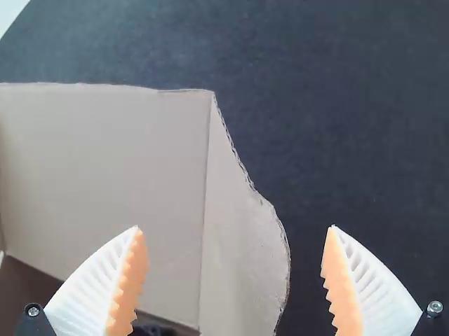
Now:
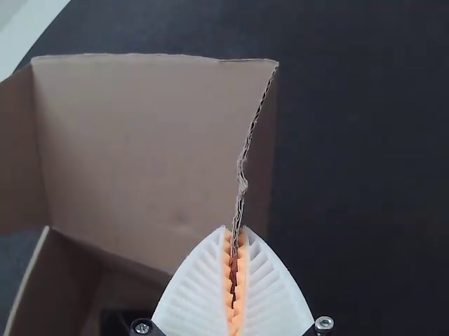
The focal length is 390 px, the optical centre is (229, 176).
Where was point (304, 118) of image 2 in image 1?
[252, 124]
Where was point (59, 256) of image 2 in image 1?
[17, 279]
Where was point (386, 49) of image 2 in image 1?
[341, 45]
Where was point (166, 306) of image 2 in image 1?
on the gripper
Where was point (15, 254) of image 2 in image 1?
out of view
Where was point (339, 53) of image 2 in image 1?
[290, 52]
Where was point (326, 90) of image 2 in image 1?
[275, 93]
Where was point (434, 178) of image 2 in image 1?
[390, 183]
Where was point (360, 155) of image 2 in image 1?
[310, 162]
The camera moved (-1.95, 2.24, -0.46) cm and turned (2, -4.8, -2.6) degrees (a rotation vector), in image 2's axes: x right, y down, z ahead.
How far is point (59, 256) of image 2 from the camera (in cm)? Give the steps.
Match in image 1: (17, 279)
Lens distortion: too large to triangulate
Depth by eye ≈ 27.2 cm
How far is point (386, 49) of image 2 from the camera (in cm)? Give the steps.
Match in image 1: (341, 45)
Lens distortion: too large to triangulate
Depth by eye ≈ 41.2 cm
